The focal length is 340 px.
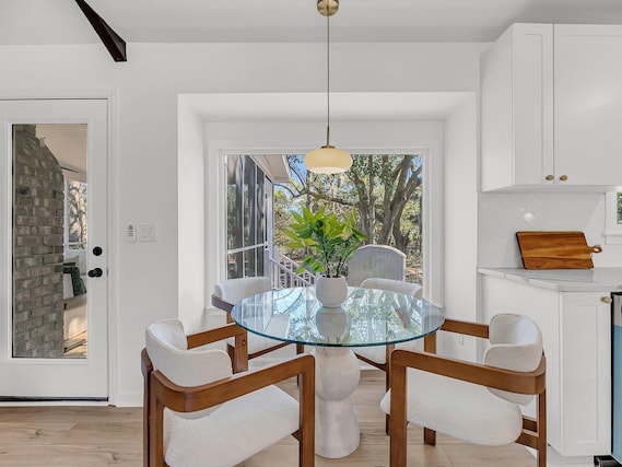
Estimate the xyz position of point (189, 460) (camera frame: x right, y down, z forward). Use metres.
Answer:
(-0.40, 0.75, 1.14)

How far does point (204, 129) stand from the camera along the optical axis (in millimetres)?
2872

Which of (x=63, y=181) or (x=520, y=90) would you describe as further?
(x=63, y=181)

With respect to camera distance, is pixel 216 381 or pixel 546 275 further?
pixel 546 275

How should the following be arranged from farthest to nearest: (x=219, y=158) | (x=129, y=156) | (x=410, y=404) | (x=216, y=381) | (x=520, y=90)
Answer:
(x=219, y=158)
(x=129, y=156)
(x=520, y=90)
(x=410, y=404)
(x=216, y=381)

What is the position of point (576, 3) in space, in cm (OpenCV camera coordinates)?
(155, -134, 199)

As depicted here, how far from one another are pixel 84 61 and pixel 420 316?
8.80 ft

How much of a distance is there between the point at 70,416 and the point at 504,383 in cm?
256

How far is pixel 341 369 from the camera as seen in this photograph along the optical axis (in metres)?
1.74

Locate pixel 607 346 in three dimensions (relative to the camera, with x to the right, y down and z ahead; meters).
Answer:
(1.44, 0.55, 1.66)

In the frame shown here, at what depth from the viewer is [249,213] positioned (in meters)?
3.13

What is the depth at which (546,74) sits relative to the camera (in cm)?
198

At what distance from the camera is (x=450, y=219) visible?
2.73 m

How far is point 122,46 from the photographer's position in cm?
231

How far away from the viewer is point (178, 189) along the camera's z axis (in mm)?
2370

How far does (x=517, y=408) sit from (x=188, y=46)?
8.96 ft

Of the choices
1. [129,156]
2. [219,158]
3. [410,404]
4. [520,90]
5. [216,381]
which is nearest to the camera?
[216,381]

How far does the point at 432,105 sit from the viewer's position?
8.30 feet

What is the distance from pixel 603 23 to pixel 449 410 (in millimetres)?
2576

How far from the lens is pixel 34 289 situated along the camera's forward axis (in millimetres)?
2421

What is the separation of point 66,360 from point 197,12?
2.44m

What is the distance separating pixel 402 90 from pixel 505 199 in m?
1.03

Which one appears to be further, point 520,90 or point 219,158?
point 219,158
